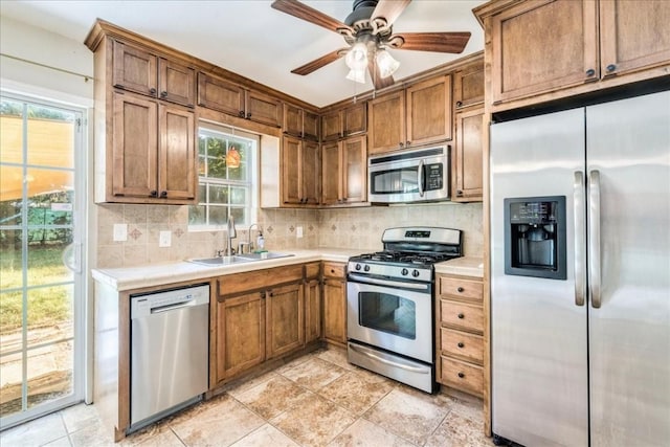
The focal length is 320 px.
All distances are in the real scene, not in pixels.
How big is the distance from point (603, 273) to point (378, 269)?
144 cm

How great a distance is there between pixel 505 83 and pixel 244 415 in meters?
2.56

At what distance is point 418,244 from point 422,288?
0.78m

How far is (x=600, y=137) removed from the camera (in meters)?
1.48

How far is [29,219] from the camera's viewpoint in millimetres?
2068

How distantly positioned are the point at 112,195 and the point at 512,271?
2.46 m

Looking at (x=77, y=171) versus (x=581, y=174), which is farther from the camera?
(x=77, y=171)

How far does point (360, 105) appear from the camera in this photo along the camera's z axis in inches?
127

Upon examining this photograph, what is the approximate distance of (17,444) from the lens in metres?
1.82

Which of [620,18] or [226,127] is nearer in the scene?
[620,18]

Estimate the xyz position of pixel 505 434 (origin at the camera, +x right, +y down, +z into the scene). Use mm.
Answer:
(943, 1172, 1776)

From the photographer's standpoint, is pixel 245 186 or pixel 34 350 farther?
pixel 245 186

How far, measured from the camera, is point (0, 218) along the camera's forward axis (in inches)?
77.1

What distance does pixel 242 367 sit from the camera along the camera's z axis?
8.02ft

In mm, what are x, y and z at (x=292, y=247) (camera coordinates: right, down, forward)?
(-482, 274, 3643)

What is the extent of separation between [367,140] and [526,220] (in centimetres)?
183

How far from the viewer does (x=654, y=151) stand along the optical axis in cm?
136

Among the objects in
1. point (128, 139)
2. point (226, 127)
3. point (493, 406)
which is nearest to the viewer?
point (493, 406)

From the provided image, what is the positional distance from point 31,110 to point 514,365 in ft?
10.8

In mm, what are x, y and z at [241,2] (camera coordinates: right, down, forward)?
(-531, -1251, 1816)

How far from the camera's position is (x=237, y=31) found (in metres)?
2.10

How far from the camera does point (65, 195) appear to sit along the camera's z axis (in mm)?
2207

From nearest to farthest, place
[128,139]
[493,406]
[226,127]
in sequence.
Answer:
[493,406] < [128,139] < [226,127]
